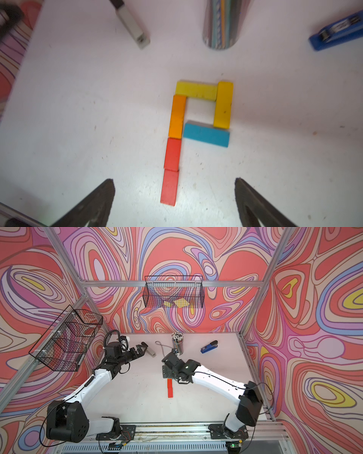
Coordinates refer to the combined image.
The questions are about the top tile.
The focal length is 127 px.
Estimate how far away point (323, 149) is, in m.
0.237
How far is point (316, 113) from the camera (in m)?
0.249
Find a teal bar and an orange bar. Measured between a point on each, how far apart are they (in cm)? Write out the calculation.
Teal bar: at (206, 136), depth ≈ 26.1 cm
Orange bar: at (177, 117), depth ≈ 27.7 cm
Difference in the image plane ≈ 6.8 cm
Depth difference = 27.7 - 26.1 = 1.6 cm
Distance = √(difference in the image plane² + depth difference²) = √(6.8² + 1.6²) = 7.0 cm
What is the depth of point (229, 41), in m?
0.272
